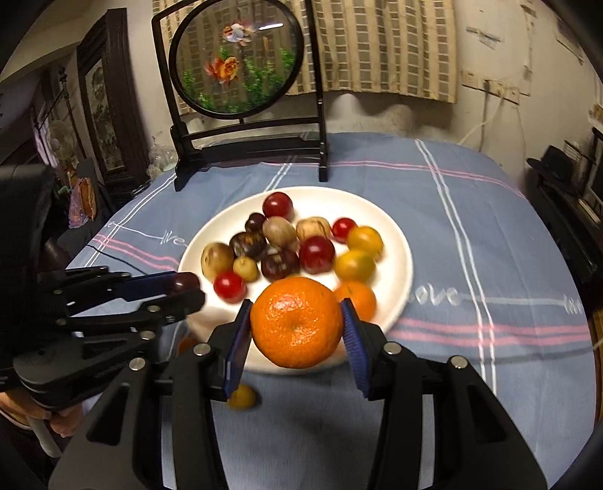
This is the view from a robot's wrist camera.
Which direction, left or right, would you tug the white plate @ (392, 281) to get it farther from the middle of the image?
right
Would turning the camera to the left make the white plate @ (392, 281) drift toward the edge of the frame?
yes
